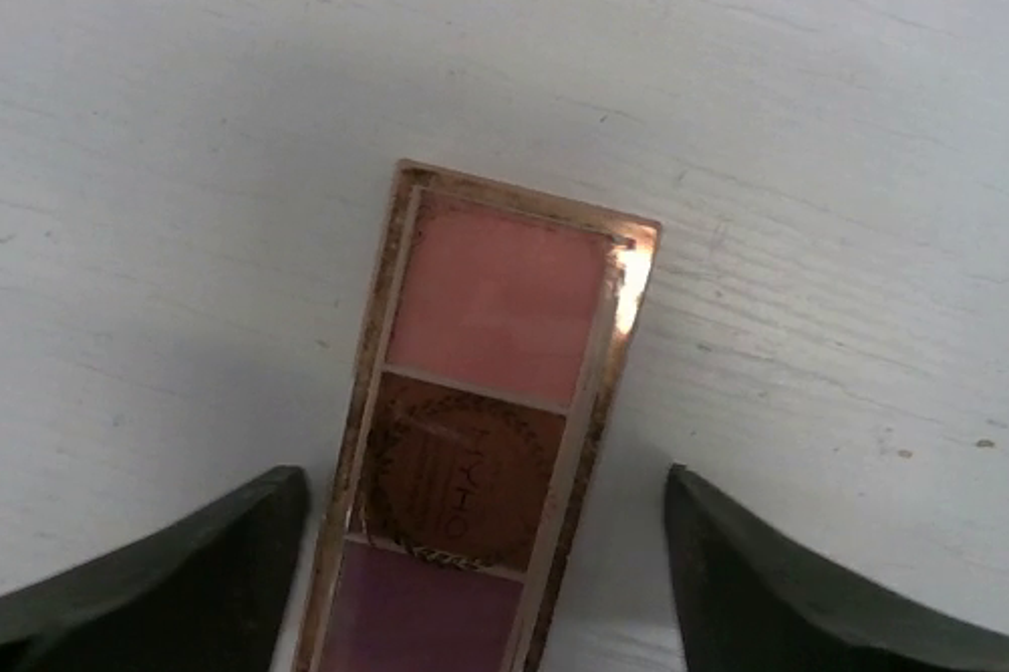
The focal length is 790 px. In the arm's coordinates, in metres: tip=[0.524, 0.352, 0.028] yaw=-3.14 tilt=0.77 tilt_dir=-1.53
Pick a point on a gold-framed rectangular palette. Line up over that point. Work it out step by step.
Gold-framed rectangular palette: at (476, 449)
Where the gripper would land: (482, 489)
Gap right in the picture ≈ -0.001 m
Gap up in the picture ≈ 0.008 m
Picture right, in the arm's axes = (cos(yaw), sin(yaw)) = (cos(-3.14), sin(-3.14)) = (-1.000, -0.002)
Picture up, in the arm's axes = (-sin(yaw), cos(yaw)) = (0.002, -1.000)
Move = gap right × picture right + gap up × picture up = -0.001 × (-1.000, -0.002) + 0.008 × (0.002, -1.000) = (0.001, -0.008) m
New position = tip + move = (0.524, 0.352) + (0.001, -0.008) = (0.525, 0.344) m
Distance to move = √(0.001² + (-0.008)²) = 0.008 m
Lined up already (within 0.02 m)? 0.008 < 0.02, so yes
